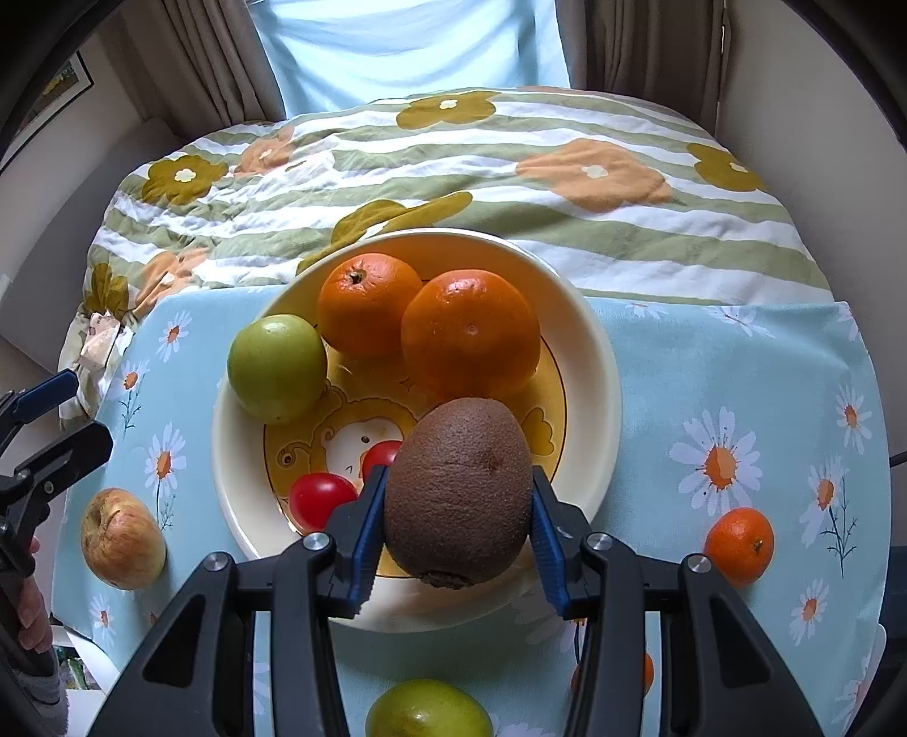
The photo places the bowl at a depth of 15 centimeters.
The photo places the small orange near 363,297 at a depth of 15 centimeters.
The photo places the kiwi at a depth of 9 centimeters.
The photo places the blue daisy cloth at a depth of 15 centimeters.
